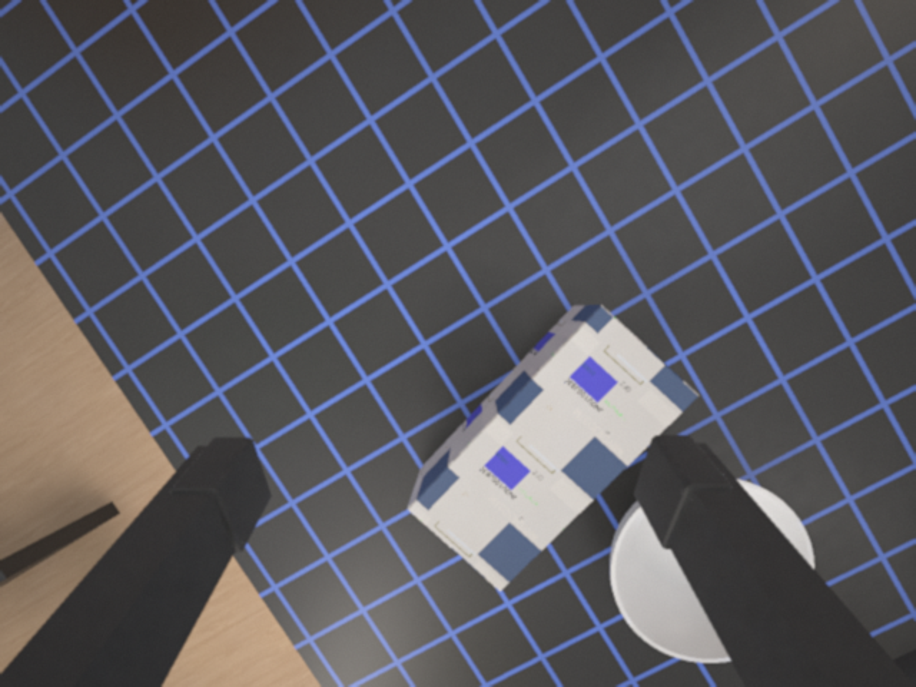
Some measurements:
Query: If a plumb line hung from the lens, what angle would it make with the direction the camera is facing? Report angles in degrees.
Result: 6
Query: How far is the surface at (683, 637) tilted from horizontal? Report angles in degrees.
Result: 59
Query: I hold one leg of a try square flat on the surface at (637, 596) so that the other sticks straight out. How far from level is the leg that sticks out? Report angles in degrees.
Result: 45
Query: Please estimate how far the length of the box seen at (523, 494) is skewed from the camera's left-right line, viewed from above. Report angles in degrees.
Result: 48
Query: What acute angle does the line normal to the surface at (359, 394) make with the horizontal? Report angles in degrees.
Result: 90
